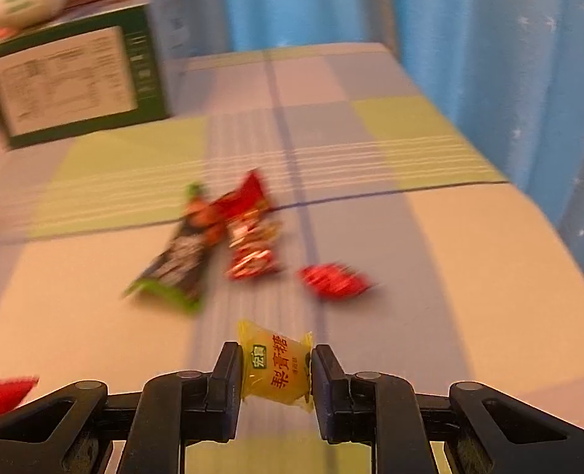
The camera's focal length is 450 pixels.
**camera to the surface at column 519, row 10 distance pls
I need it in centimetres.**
Maybe 58.0 cm.

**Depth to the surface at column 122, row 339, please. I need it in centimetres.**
I'd estimate 24.8 cm.

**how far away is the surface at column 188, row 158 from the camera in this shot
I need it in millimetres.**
That's 396 mm.

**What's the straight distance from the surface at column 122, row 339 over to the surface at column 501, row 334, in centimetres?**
Straight line: 21.4 cm.

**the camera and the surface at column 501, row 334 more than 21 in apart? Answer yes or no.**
no

